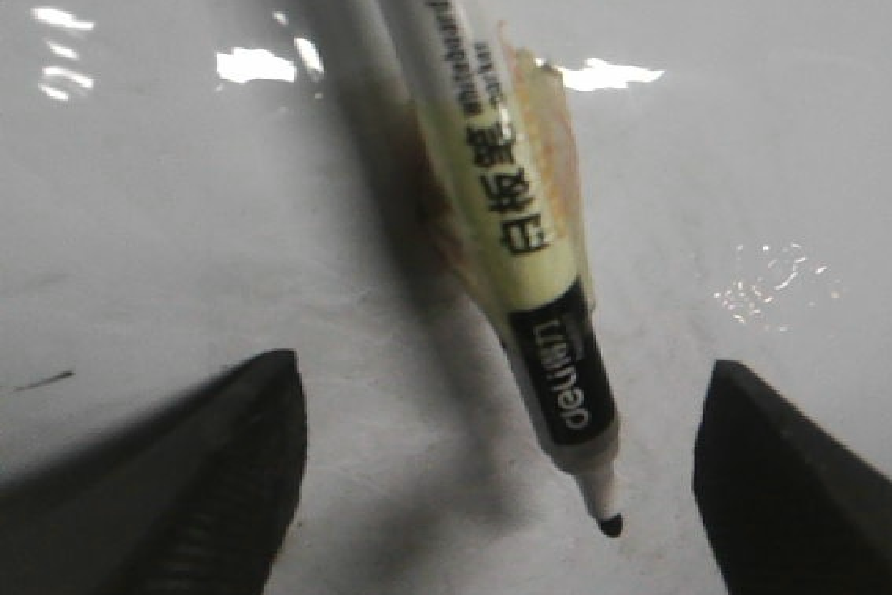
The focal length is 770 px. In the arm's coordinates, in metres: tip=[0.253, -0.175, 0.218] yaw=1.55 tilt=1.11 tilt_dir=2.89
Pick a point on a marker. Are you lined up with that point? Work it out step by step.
Marker: at (519, 254)
Spot straight below the gripper: (422, 477)
Gap right in the image ≈ -0.007 m, ignoring height (the point only appears right of the landing spot because of the viewpoint)
Gap up in the image ≈ 0.014 m
Image right, in the arm's axes = (cos(yaw), sin(yaw)) = (cos(1.55), sin(1.55)) = (0.021, 1.000)
Image up, in the arm's axes = (-sin(yaw), cos(yaw)) = (-1.000, 0.021)
Move = gap right × image right + gap up × image up = -0.007 × (0.021, 1.000) + 0.014 × (-1.000, 0.021) = (-0.014, -0.007) m
Target = tip + move = (0.253, -0.175) + (-0.014, -0.007) = (0.239, -0.182) m
Length of the move = √((-0.014)² + (-0.007)²) = 0.016 m
Lined up (within 0.02 m)? 0.016 < 0.02, so yes
